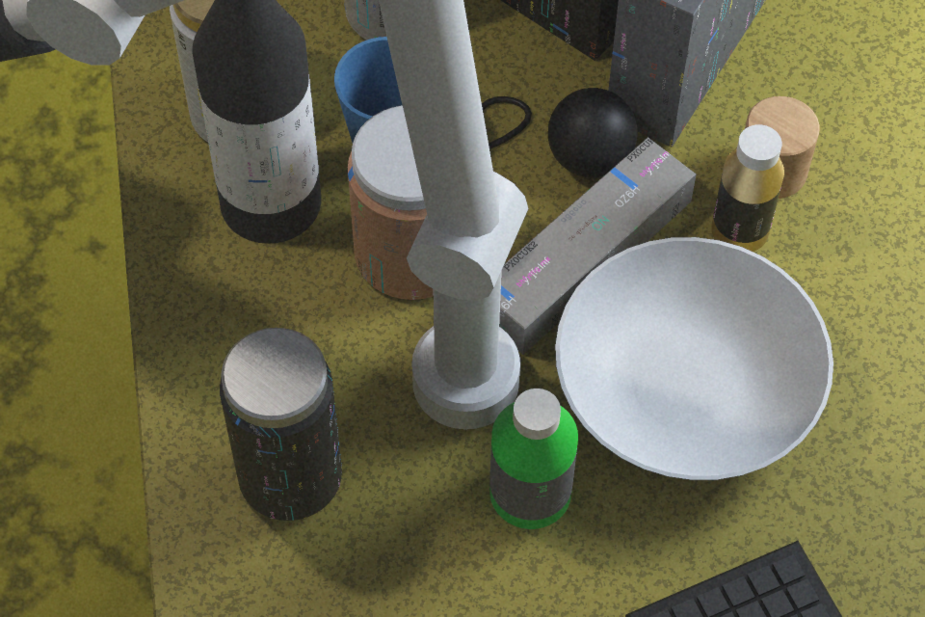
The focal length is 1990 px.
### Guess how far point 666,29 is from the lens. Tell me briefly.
Measured from the camera, point 666,29 is 1.41 m away.

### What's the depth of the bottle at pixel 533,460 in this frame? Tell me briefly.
The bottle at pixel 533,460 appears at a camera distance of 1.28 m.

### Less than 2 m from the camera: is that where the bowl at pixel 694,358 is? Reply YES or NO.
YES.

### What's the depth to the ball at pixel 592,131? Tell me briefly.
The ball at pixel 592,131 lies at roughly 1.45 m from the camera.

